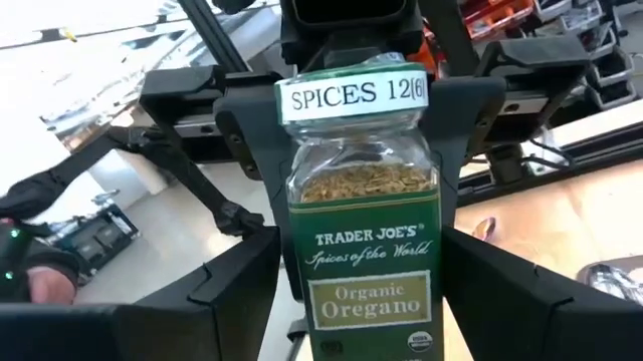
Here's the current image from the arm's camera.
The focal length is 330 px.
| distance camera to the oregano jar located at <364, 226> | 3 inches. |
